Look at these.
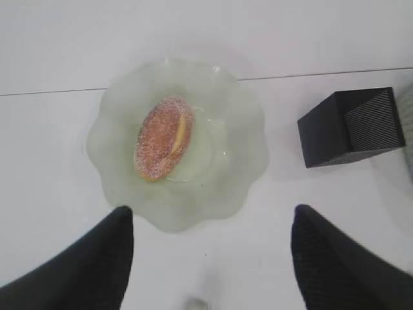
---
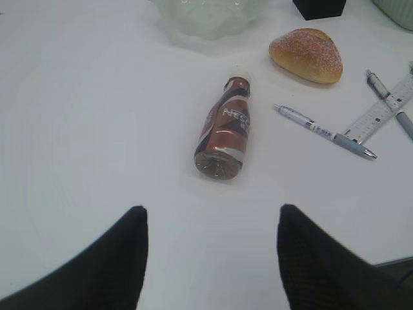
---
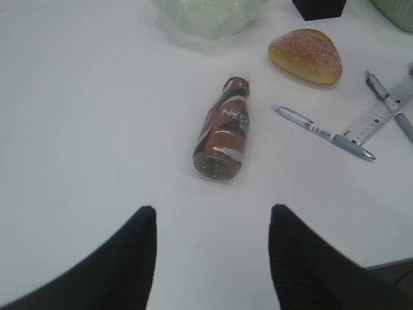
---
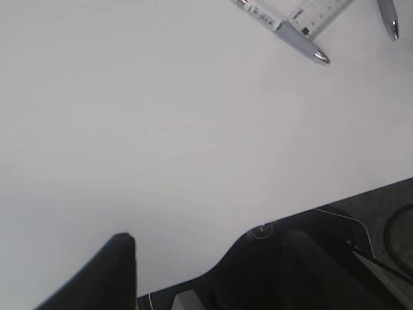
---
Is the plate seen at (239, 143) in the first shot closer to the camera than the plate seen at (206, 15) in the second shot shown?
yep
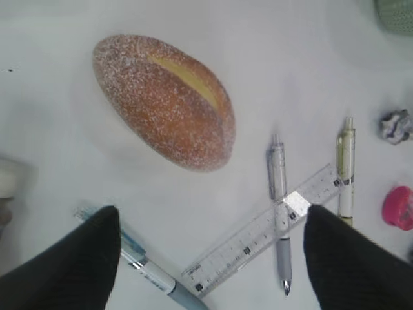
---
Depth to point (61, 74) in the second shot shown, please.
0.51 meters
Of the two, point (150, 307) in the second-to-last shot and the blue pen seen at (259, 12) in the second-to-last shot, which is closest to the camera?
the blue pen seen at (259, 12) in the second-to-last shot
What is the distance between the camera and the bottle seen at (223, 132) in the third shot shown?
0.36 meters
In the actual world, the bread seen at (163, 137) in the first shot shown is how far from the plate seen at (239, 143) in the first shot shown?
0.11 meters
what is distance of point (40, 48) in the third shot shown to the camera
0.54 meters
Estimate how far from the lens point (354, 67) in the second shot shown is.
0.51 meters
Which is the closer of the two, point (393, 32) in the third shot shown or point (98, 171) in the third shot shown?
point (98, 171) in the third shot shown
